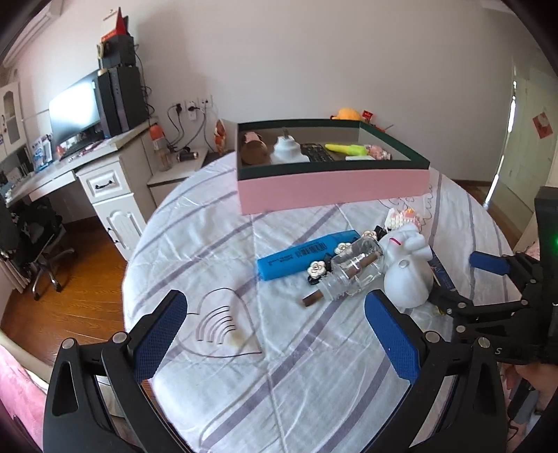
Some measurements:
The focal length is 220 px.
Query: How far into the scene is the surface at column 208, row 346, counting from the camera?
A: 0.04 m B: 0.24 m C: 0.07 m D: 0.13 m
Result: D
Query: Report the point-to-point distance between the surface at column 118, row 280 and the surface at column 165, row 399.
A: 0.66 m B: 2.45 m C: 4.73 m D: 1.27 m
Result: D
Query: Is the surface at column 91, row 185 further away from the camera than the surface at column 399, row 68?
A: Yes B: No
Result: B
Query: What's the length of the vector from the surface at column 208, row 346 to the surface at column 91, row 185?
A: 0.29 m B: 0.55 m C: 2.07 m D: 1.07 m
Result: D
